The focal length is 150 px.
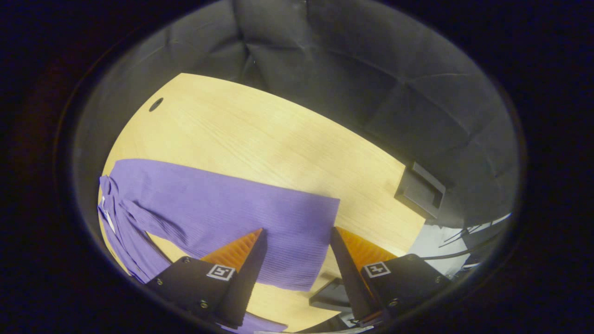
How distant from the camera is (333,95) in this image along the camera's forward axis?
1.356ft

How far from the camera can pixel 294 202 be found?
149 mm

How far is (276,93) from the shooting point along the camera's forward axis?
1.739 ft

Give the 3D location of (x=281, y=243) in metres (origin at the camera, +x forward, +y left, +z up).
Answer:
(0.136, 0.016, -0.085)

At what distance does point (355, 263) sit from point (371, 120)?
0.47 m

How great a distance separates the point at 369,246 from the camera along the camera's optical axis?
95 millimetres

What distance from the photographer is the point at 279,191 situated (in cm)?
15.2

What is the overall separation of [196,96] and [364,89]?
1.372ft

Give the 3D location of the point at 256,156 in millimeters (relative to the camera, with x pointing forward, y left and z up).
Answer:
(167, 48, 19)

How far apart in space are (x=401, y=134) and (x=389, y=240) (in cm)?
41.3

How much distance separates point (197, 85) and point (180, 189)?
0.26 meters

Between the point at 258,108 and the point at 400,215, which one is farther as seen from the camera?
the point at 258,108

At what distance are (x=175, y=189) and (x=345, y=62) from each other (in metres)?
0.48

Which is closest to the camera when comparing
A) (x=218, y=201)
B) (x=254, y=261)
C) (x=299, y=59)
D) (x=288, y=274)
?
(x=254, y=261)

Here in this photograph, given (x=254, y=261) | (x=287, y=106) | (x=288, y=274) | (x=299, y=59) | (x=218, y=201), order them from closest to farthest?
(x=254, y=261) < (x=288, y=274) < (x=218, y=201) < (x=287, y=106) < (x=299, y=59)

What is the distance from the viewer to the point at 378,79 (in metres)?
0.28

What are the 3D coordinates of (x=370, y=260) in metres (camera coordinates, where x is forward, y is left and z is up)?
(0.076, -0.049, -0.069)

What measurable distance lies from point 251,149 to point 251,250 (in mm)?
124

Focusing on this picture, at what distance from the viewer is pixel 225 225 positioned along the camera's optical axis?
143 millimetres

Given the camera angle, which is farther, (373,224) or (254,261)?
(373,224)

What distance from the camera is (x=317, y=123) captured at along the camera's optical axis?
178 millimetres

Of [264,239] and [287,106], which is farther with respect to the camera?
[287,106]

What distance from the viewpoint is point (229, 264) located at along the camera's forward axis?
0.07 meters
